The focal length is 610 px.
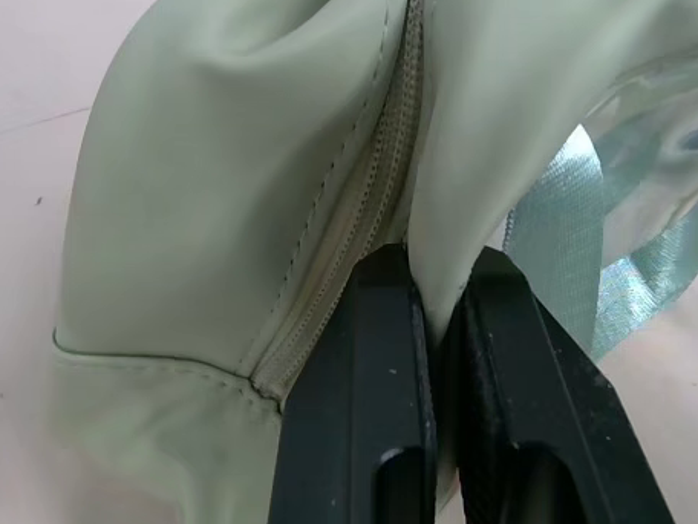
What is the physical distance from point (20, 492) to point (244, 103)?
13.2 centimetres

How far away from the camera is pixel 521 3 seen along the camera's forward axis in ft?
0.272

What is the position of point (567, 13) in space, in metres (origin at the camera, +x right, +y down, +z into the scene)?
(0.031, -0.036, 0.084)

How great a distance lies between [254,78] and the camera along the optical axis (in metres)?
0.091

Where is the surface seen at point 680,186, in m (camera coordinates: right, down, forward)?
(0.090, -0.021, 0.159)

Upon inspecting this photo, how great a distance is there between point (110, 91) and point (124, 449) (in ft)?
0.225

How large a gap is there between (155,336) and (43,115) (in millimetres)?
210

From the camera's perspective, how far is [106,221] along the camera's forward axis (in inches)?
4.04

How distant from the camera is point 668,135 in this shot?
0.140 meters

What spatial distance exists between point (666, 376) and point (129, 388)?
0.228 metres

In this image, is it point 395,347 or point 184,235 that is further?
point 184,235

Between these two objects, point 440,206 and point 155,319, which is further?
point 155,319

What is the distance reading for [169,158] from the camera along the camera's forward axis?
98 millimetres

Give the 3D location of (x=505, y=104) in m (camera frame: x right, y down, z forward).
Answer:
(0.020, -0.020, 0.077)

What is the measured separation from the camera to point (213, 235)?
10.1 cm

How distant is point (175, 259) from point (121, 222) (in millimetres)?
11

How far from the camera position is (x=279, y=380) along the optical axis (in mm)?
109

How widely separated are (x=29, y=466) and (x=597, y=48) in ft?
0.567

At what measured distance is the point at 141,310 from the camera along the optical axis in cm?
10.6

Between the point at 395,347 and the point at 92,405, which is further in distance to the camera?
the point at 92,405

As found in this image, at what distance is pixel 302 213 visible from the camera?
10.2 centimetres
